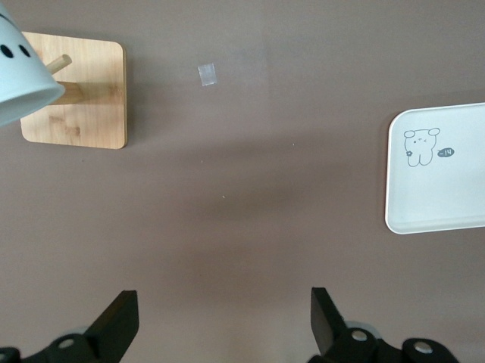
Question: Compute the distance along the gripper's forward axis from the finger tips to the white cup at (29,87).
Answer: Estimated 5.1 cm.

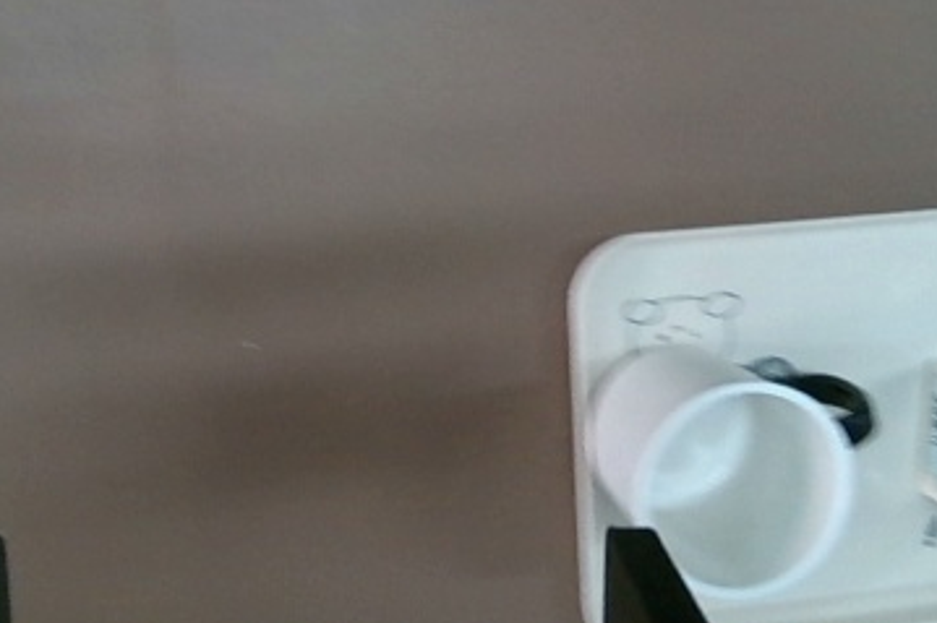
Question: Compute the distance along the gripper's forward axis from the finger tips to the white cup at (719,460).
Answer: Estimated 34.1 cm.

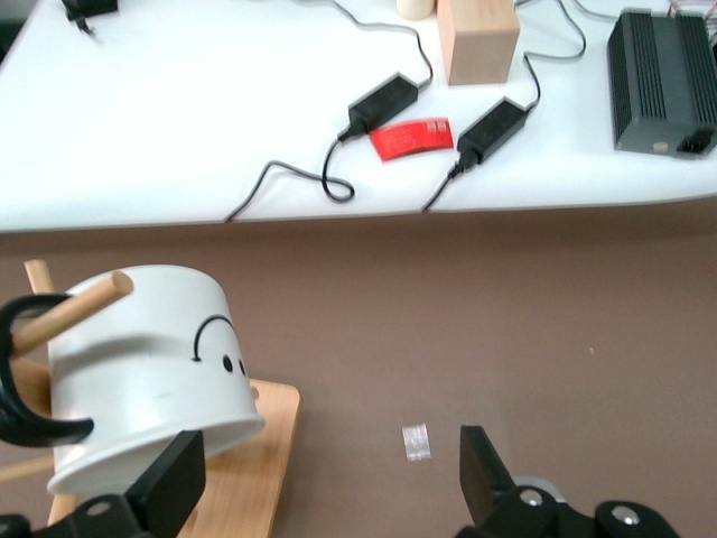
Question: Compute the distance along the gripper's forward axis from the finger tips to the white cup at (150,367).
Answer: Estimated 2.6 cm.

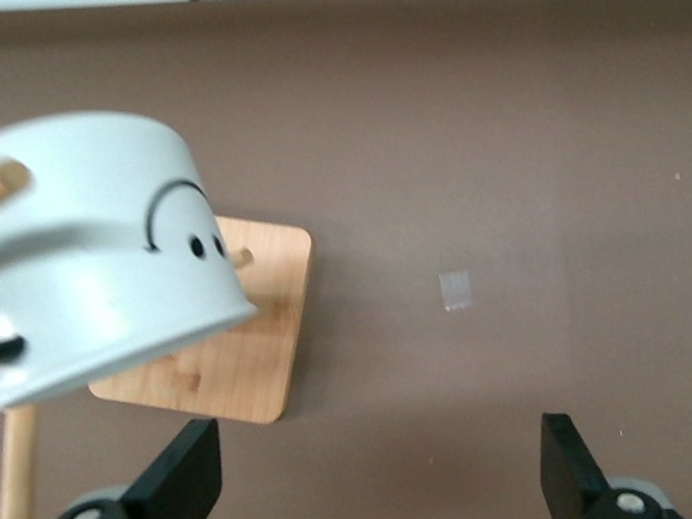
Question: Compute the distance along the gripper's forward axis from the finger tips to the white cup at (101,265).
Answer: Estimated 1.9 cm.

